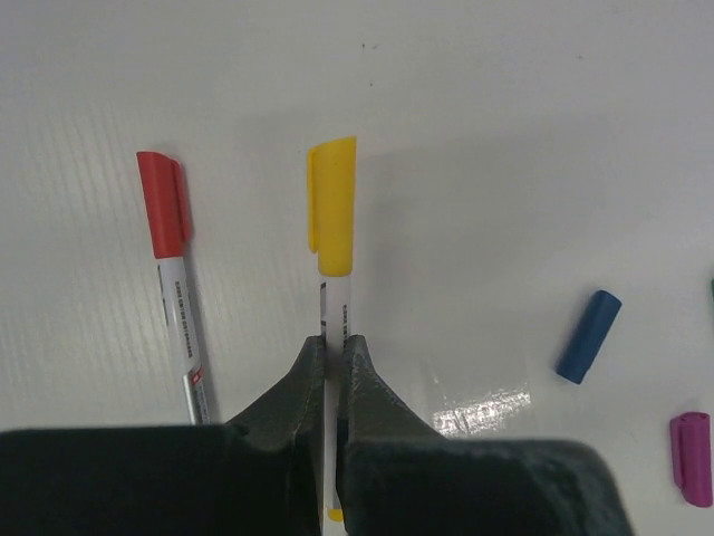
Quick sanity check: the red-capped pen at pixel (173,279) more than 2.9 inches out from the camera? Write 1 for yes and 0 for no.
1

Please give distance of the yellow cap at pixel (333,207) from the red-capped pen at pixel (173,279). (in inches)
About 3.2 inches apart.

Need depth of the yellow cap at pixel (333,207) from the camera. (in inches)
That's 5.1 inches.

From the viewpoint of this shot, is the spot at pixel (677,395) under 6 inches away? Write 1 for yes and 0 for no.
0

How far into the scene is the spot at pixel (146,336), counting from the camera (inches)?
It's roughly 7.0 inches from the lens.

How far is the spot at pixel (146,336) from the spot at pixel (141,363) (inches)?
It comes to 0.4 inches.

